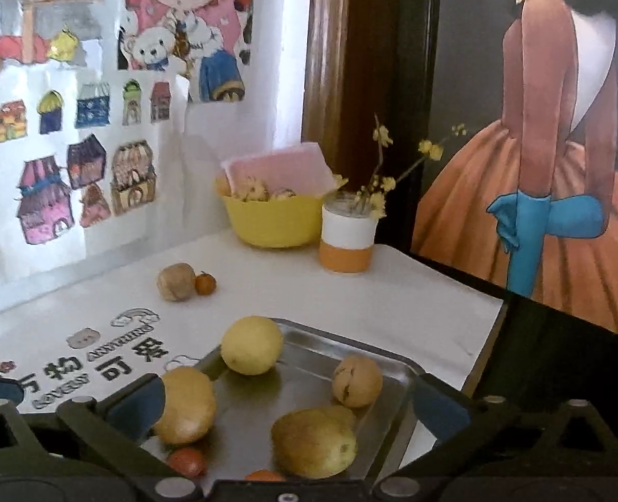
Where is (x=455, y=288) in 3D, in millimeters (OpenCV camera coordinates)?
(222, 53, 548)

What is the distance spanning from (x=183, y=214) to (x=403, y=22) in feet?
2.019

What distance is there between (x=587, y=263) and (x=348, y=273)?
0.513 metres

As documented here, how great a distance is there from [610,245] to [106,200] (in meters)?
0.882

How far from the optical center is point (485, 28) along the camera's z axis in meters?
0.618

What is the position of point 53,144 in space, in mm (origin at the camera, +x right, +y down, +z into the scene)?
(-308, -138, 381)

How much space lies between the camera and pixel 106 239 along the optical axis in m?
0.488

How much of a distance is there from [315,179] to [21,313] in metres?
0.473

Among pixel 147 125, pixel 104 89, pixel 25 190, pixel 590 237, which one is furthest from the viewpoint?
pixel 590 237

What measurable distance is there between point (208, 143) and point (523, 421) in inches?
24.40

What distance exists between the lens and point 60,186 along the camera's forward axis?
406mm

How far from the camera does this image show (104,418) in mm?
82

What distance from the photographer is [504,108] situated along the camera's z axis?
0.654 metres

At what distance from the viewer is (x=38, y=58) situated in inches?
13.09

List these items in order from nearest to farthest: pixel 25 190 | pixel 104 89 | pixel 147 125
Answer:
pixel 25 190
pixel 104 89
pixel 147 125

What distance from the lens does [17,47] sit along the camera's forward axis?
0.304m

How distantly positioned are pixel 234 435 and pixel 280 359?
0.107 meters

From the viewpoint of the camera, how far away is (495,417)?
76 millimetres

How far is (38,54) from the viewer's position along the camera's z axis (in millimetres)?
330

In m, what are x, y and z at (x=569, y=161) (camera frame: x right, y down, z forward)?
(0.503, -0.184, 0.603)

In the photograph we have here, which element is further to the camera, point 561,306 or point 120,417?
point 561,306

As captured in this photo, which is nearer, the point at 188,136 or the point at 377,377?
the point at 377,377

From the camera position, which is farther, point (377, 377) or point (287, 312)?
point (287, 312)
